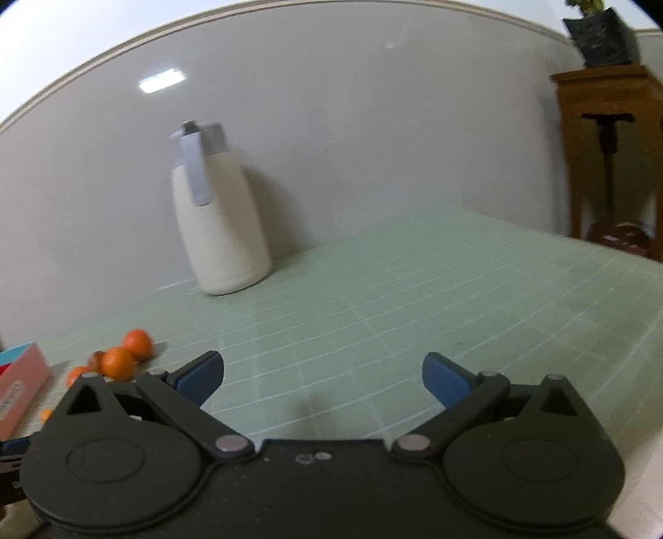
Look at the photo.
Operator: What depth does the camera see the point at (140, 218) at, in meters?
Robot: Around 0.512 m
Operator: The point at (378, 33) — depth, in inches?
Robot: Around 19.2 in
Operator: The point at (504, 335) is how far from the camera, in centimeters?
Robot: Around 20.9 cm
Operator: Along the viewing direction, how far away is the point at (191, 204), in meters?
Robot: Around 0.409 m
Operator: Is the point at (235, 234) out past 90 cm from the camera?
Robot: No
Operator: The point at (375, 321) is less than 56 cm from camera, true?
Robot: Yes
